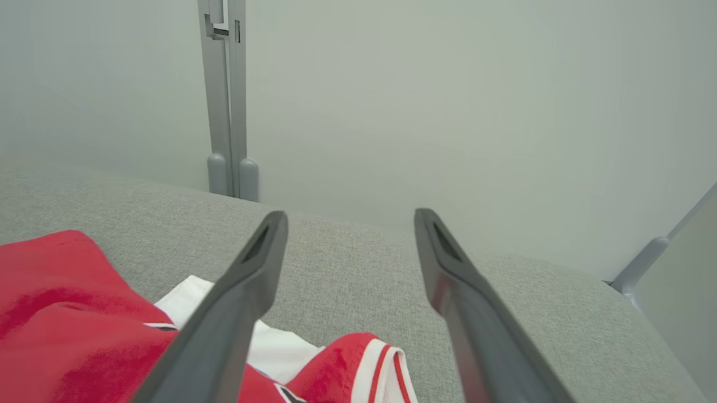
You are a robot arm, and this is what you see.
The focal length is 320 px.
- Estimate the camera's range to point column 683, row 391. (in centimetres)
- Around 28.1 cm.
- Is point column 143, row 201 nearer than 80 cm to the camera or not?
- Yes.
- Point column 315, row 76 is how far from the camera? (in centimetres)
- Around 56.2 cm.
